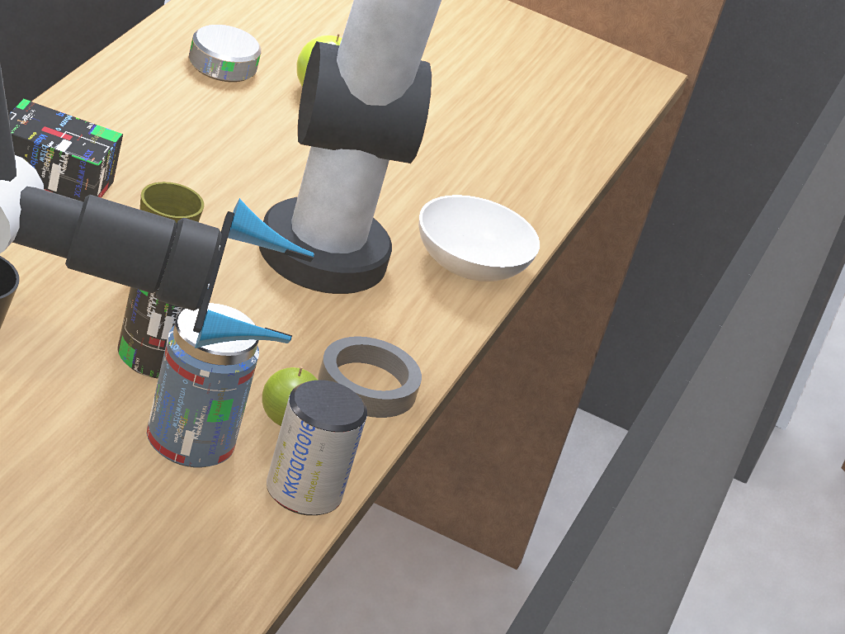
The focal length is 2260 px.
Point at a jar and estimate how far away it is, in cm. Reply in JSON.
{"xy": [200, 394], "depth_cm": 207.9}
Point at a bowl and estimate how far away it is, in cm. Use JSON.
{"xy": [477, 238], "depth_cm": 258.0}
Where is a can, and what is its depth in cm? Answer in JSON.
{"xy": [224, 53], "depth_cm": 272.7}
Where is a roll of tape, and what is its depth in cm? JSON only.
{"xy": [378, 358], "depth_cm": 233.6}
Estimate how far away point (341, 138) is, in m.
2.337
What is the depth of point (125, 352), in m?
2.226
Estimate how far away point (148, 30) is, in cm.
279.8
